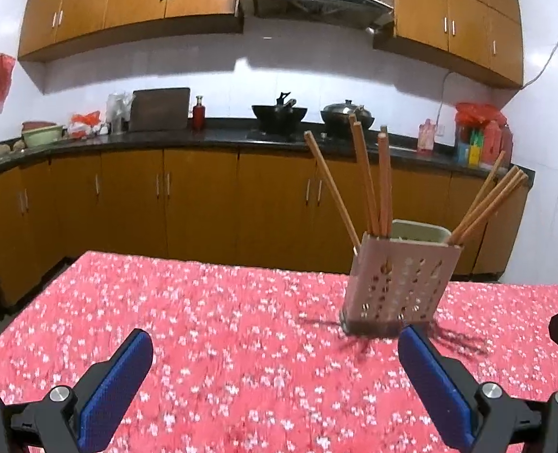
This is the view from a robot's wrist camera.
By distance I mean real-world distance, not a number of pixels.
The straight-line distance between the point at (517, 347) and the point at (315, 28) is 2.03 m.
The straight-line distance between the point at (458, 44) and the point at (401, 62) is 0.47 m.
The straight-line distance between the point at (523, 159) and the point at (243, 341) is 2.26 m.
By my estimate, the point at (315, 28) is 1.66 m from the camera.
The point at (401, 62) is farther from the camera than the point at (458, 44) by 0.39 m.
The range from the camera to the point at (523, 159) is 1.55 m.
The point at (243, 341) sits 0.34 m from the camera.
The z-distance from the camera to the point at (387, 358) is 0.32 m.
